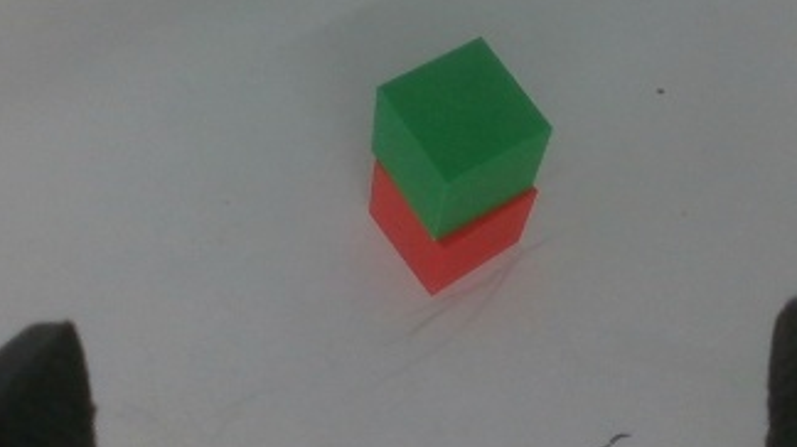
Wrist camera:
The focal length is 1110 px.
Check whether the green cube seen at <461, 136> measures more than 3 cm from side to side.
yes

